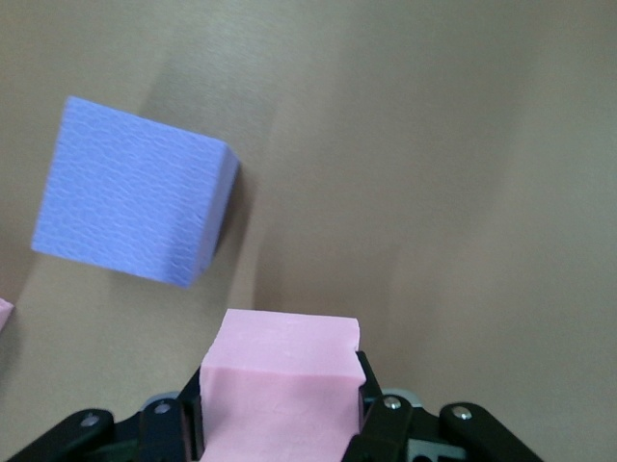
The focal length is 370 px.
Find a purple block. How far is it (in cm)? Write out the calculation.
Location: (138, 190)
Endpoints: (118, 270), (155, 122)
Apparent size = √((155 - 118)² + (270 - 122)²) = 153 px
True size ≈ 5.9 cm
Depth = focal length · true size / apparent size = 370 · 5.9 / 153 = 14.3 cm
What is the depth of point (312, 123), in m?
0.20
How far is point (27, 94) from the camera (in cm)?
18.9
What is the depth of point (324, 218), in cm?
20.9
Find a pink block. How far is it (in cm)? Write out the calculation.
Location: (281, 377)
Endpoints: (201, 385), (360, 385)
Apparent size = 360 - 201 = 159 px
True size ≈ 5.3 cm
Depth = focal length · true size / apparent size = 370 · 5.3 / 159 = 12.3 cm
